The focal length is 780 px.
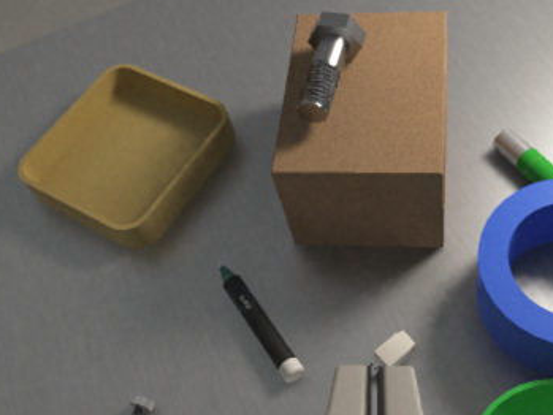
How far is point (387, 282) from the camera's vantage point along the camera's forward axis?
0.50m

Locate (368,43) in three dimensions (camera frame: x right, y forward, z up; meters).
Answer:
(0.060, 0.503, 0.107)

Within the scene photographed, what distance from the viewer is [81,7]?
5.398 ft

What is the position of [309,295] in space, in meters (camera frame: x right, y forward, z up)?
(0.022, 0.510, -0.058)

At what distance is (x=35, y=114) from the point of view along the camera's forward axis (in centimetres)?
64.4

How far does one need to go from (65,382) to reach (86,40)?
1.007ft

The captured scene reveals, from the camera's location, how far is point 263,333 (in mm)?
488

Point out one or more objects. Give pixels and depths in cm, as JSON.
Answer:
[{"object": "bolt", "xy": [327, 65], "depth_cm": 46.6}, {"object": "marker", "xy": [262, 325], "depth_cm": 49.1}, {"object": "plug", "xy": [392, 352], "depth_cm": 46.7}, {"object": "battery", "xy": [525, 157], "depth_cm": 51.5}, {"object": "box", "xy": [369, 138], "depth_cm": 46.1}]

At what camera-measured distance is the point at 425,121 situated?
46.1 cm

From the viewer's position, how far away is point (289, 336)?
49.8cm

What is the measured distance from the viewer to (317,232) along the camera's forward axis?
514 millimetres

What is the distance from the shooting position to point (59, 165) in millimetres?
607
